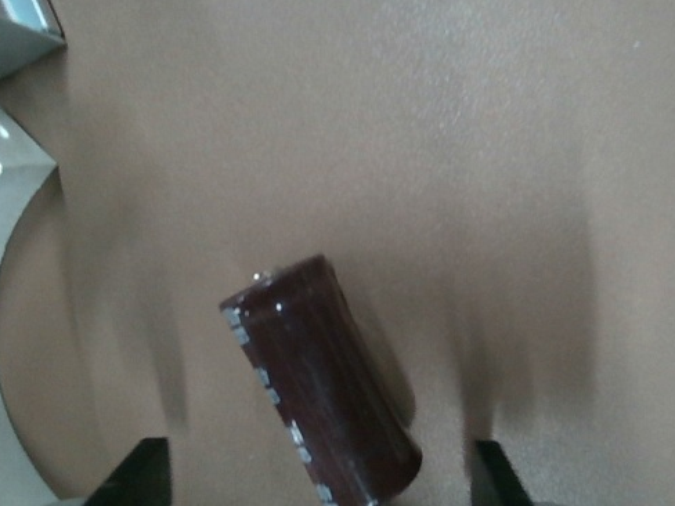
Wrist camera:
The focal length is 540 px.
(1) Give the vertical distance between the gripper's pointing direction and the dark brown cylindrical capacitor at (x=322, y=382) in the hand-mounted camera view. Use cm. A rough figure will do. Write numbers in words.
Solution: up four centimetres
